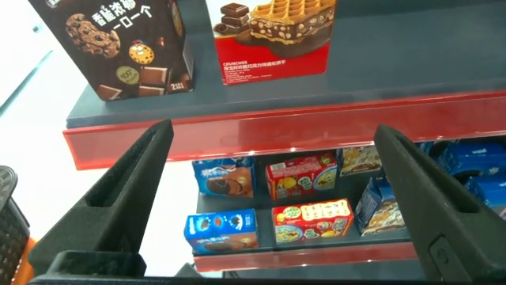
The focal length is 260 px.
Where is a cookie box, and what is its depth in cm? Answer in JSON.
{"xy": [120, 36], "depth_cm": 19.8}
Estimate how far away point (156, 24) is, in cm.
19.5
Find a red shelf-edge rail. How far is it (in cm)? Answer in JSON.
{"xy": [461, 115], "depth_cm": 22.8}
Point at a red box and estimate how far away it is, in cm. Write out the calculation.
Position in the image: (311, 221)
Edges: (274, 226), (352, 216)
Apparent span = √((352 - 274)² + (226 - 216)²) = 79 px
Actual span ≈ 14.5 cm
Distance from the camera = focal length × actual span / apparent span = 260 × 14.5 / 79 = 47.7 cm
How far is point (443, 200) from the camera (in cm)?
7.9
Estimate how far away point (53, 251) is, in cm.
6.5
